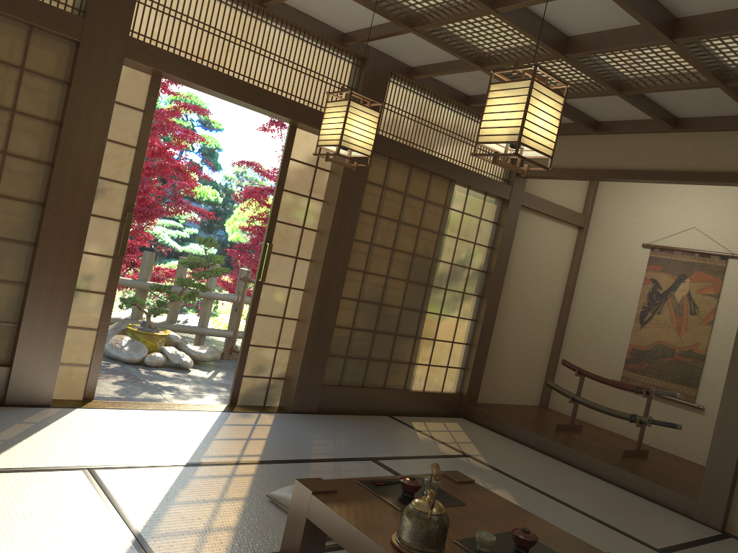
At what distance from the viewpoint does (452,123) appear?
19.2 ft

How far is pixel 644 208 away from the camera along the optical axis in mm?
6794

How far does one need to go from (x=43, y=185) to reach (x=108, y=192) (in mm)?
425

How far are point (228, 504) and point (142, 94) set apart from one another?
271 cm

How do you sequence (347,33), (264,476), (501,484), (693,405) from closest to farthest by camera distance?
(264,476)
(501,484)
(347,33)
(693,405)

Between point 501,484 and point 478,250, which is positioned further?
point 478,250

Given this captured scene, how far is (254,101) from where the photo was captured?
453 cm

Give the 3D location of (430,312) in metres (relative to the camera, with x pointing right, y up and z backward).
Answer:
(0.58, -0.34, -6.05)

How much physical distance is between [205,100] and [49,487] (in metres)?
8.93

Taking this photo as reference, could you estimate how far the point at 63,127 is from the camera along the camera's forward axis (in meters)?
3.81

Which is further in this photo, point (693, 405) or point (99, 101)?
point (693, 405)

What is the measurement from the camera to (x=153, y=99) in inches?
169

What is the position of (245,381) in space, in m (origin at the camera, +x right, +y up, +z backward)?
(-0.98, -0.83, -5.06)

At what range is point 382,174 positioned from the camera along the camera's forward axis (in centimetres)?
545

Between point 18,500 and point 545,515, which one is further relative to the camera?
point 545,515

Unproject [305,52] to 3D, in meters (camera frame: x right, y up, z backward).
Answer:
(-0.48, 1.69, -4.82)

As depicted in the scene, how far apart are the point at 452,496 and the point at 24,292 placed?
9.20 ft

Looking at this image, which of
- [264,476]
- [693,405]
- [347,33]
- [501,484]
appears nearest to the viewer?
[264,476]

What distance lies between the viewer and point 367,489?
2.76 metres

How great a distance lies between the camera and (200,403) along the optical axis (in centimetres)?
521

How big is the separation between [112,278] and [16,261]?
61cm

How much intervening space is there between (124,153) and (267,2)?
1421 millimetres

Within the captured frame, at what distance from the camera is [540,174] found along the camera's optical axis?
618 cm
